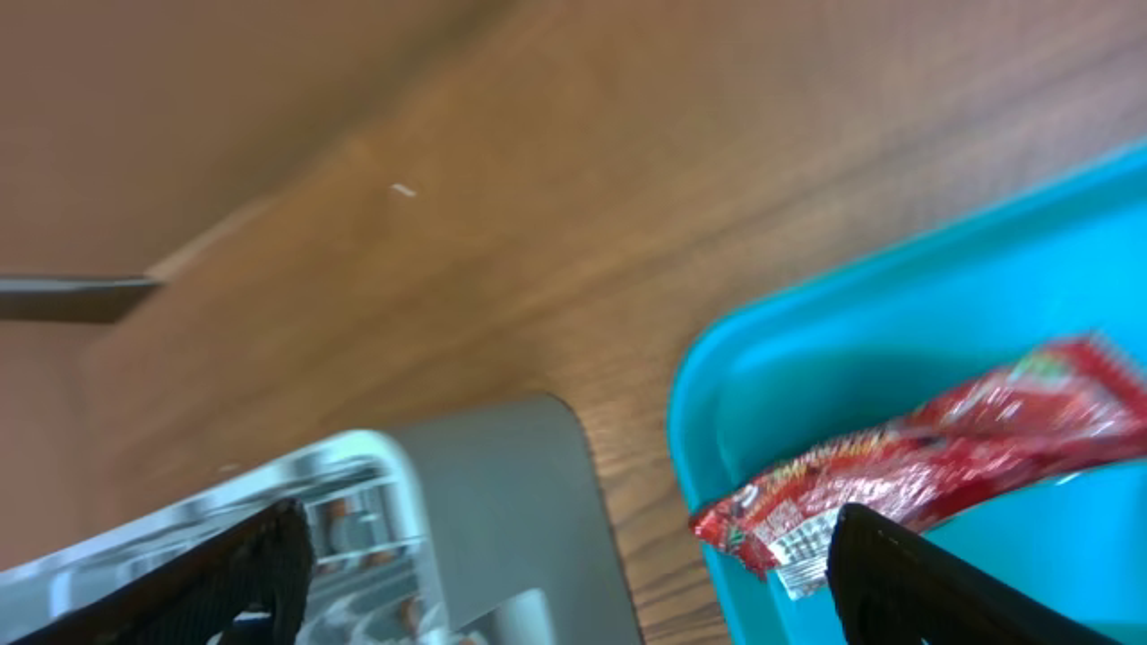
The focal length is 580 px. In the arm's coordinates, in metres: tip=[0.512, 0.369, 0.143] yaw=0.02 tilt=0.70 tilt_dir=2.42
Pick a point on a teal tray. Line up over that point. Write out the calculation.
Teal tray: pixel (818, 361)
Spot straight below the gripper: (779, 419)
Offset right in the image ≈ 0.013 m
Offset up in the image ≈ 0.023 m
Image right, in the arm's axes = (cos(yaw), sin(yaw)) = (cos(0.02), sin(0.02)) = (1.000, 0.020)
Image up, in the arm's axes = (-sin(yaw), cos(yaw)) = (-0.020, 1.000)
Move = offset right * image right + offset up * image up = 0.013 * (1.000, 0.020) + 0.023 * (-0.020, 1.000) = (0.013, 0.023) m
New position = tip + move = (0.512, 0.369) + (0.013, 0.023) = (0.525, 0.392) m
Length of the move = sqrt(0.013^2 + 0.023^2) = 0.026 m
Lined up to begin with (within 0.02 m)? 0.026 >= 0.02, so no
